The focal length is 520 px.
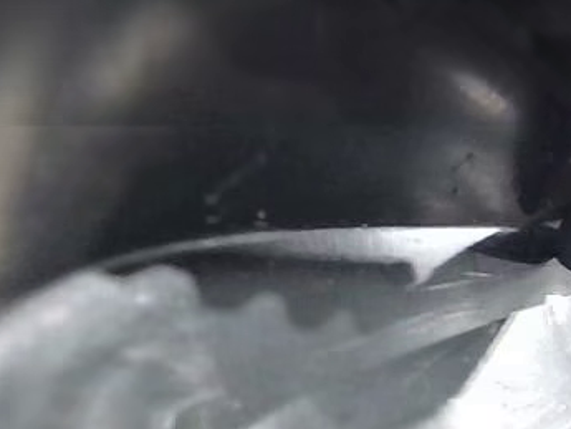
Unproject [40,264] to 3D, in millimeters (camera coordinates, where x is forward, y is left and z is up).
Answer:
(105, 43, -10)

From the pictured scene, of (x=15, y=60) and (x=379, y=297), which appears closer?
(x=15, y=60)

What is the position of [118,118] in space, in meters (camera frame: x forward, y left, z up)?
(0.103, 0.028, 0.016)

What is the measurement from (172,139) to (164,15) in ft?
0.067

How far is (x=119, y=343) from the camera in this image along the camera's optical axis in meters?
0.111

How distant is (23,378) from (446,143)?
0.097m

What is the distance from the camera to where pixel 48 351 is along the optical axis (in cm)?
10.5

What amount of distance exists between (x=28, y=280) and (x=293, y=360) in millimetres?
55

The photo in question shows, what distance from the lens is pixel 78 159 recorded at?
103 millimetres

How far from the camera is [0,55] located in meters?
0.094

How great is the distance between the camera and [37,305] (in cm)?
10.6

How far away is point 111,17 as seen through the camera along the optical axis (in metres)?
0.099

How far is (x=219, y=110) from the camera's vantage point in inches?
4.17

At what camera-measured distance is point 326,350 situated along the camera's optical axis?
5.00 inches

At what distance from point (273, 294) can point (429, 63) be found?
0.062 metres

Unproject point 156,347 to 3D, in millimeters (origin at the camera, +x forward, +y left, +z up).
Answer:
(113, 27, -28)

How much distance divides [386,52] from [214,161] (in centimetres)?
4.0

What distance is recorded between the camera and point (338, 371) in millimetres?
127

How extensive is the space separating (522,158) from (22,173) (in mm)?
103
